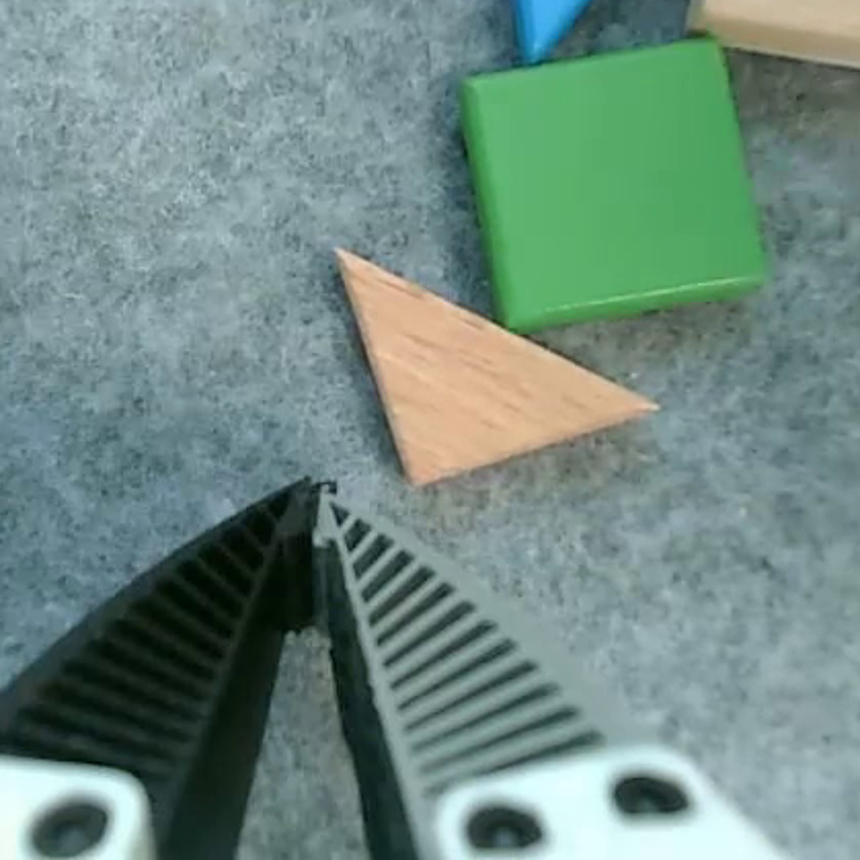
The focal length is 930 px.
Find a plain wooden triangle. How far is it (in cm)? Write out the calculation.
Location: (479, 380)
Edges: (419, 486), (497, 327)
Size in pixels = √((497 − 419)² + (486 − 327)²) = 177 px
Physical size ≈ 2.4 cm
Distance = focal length × physical size ÷ size in pixels = 930 × 2.4 ÷ 177 = 12.6 cm
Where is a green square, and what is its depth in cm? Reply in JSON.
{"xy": [610, 183], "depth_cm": 12.6}
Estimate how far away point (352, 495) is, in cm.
13.4
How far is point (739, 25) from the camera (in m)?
0.127
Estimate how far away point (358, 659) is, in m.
0.094
